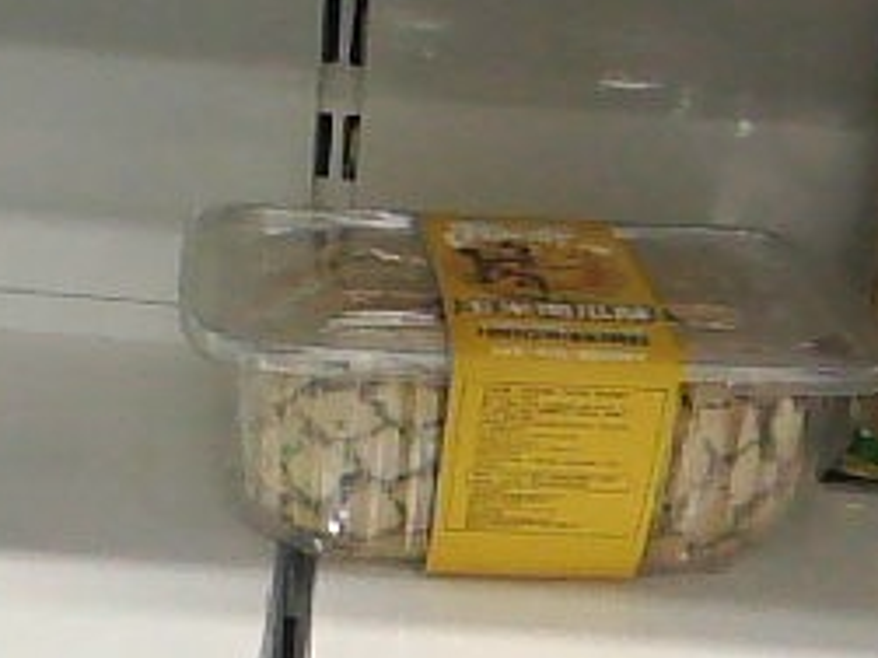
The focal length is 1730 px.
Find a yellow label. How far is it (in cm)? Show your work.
Pixel: (564, 341)
Edges: (449, 397), (680, 397)
Span in the image = 680 - 449 = 231 px
Real span ≈ 7.3 cm
Depth = focal length · real span / span in the image = 1730 · 7.3 / 231 = 54.7 cm
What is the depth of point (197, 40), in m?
0.71
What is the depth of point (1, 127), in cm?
72.6
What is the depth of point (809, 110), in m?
0.72
